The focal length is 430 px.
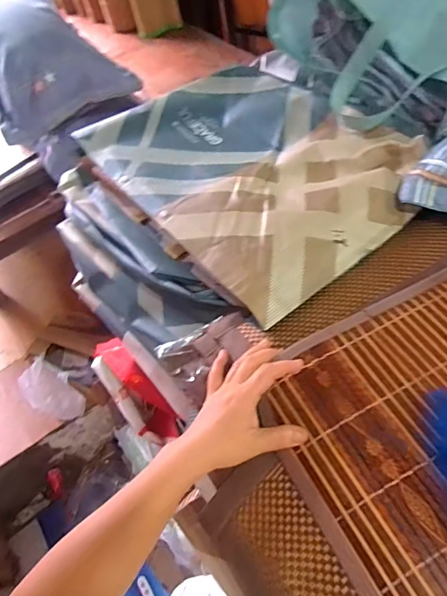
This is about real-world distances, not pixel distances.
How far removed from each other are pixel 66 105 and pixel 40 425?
902 mm

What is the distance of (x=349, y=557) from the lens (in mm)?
368

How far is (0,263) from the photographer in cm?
155.4

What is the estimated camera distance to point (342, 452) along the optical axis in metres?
0.408

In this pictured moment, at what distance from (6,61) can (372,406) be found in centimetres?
116.9

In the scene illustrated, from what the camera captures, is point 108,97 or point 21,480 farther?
point 21,480

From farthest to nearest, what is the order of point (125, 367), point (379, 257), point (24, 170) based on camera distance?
point (24, 170), point (125, 367), point (379, 257)

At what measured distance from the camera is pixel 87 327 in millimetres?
1444

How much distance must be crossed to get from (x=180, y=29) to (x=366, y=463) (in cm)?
201.9

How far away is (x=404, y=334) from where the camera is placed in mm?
477

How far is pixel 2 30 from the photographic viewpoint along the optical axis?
1.076 m

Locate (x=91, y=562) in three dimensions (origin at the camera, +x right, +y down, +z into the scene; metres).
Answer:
(-0.116, 0.234, 0.375)

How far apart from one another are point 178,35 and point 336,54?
134.3 centimetres

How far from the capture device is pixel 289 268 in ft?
1.778

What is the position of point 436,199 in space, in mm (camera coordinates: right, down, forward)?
(287, -132, 573)

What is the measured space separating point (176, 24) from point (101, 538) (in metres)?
1.966

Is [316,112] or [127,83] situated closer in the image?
[316,112]

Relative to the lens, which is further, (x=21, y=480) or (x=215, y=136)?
(x=21, y=480)

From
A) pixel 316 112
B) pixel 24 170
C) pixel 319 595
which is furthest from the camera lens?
pixel 24 170

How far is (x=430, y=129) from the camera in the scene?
2.202ft

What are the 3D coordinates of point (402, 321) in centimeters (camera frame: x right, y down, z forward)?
(20.4, 2.7, 48.6)

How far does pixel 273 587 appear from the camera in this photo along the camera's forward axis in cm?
39.0

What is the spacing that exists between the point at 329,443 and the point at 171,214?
1.263 ft
